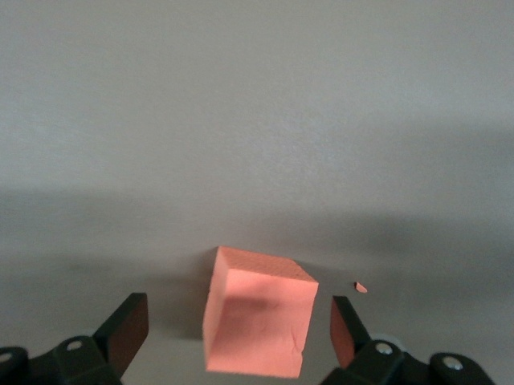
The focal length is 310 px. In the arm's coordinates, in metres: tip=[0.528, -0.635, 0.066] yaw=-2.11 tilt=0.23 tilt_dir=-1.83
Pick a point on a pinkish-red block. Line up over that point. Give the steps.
Pinkish-red block: at (261, 294)
Going straight down, the gripper lands at: (237, 307)
Error right in the image ≈ 0.013 m
Error up in the image ≈ 0.006 m
Image right, in the arm's axes = (cos(yaw), sin(yaw)) = (cos(-2.11), sin(-2.11)) = (-0.513, -0.858)
Image up, in the arm's axes = (-sin(yaw), cos(yaw)) = (0.858, -0.513)
Move = error right × image right + error up × image up = 0.013 × (-0.513, -0.858) + 0.006 × (0.858, -0.513) = (-0.002, -0.014) m
Target = tip + move = (0.528, -0.635) + (-0.002, -0.014) = (0.526, -0.649) m
Length of the move = √((-0.002)² + (-0.014)²) = 0.014 m
Lined up to begin with (within 0.02 m)? 0.014 < 0.02, so yes
